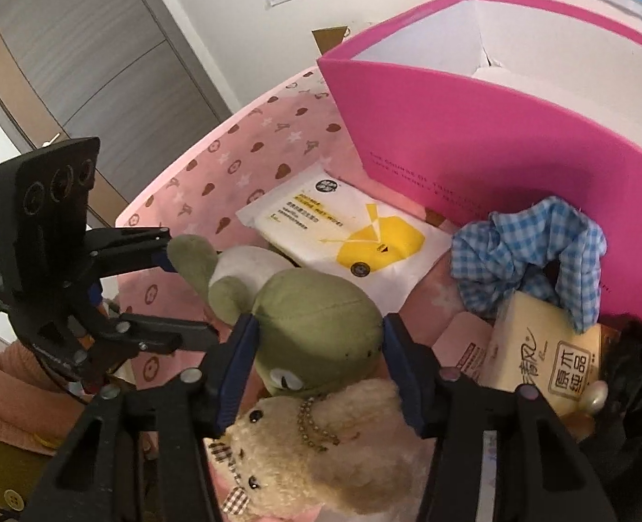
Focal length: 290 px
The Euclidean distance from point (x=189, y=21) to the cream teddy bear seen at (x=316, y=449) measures 58.1 in.
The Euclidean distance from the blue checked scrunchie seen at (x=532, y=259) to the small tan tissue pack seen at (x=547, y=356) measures 1.6 in.
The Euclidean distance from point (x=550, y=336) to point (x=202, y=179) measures 14.0 in.
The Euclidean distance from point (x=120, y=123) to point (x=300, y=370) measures 55.7 in.
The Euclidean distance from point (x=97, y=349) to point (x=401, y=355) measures 5.1 in.
